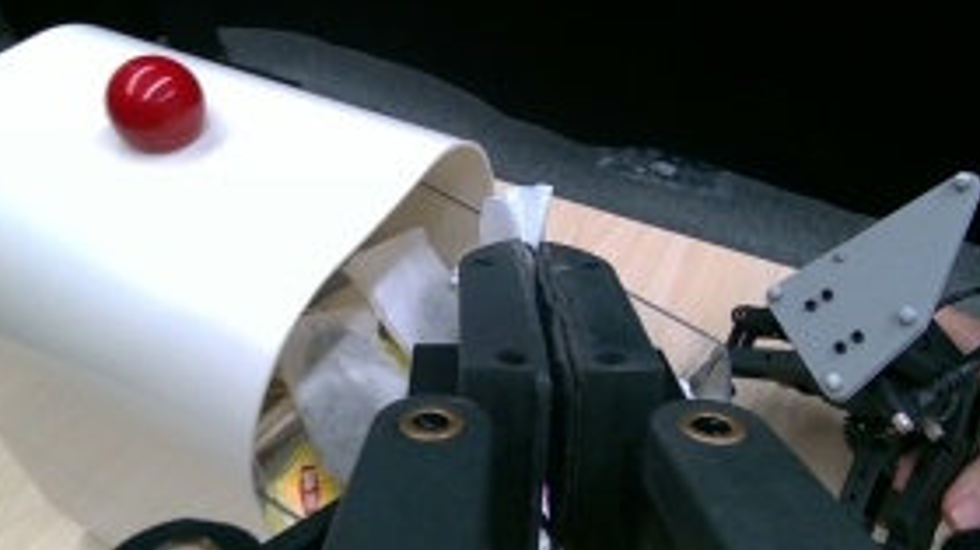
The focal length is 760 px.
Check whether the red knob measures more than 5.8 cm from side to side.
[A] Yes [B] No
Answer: [B]
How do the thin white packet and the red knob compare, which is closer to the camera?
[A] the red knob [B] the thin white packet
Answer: [B]
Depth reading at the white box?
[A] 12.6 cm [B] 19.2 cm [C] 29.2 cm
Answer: [B]
